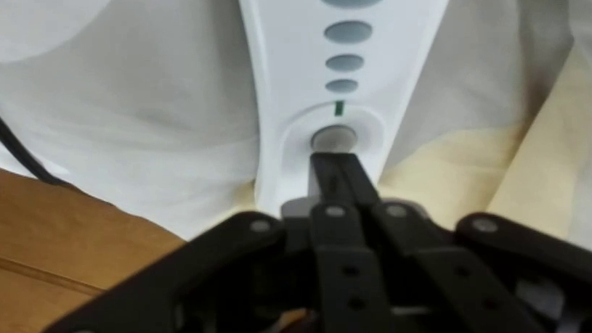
### I'd like the distance from the camera to the surface at (85,212).
about 110.7 centimeters

### Depth of the surface at (109,235) from the viewer?
about 111.1 centimeters

### Judging by depth only, is the surface at (180,6) nearer to the viewer than the surface at (250,158)? Write 1 for yes and 0 for no.
1

### Give me the depth of the surface at (352,170).
about 15.6 centimeters

### Find the distance between the surface at (476,49) and the surface at (109,235).
about 105.4 centimeters

### The surface at (309,67) is how far from the camera?
about 15.6 centimeters

### I want to know how far the surface at (476,49) is from the camera.
about 17.9 centimeters

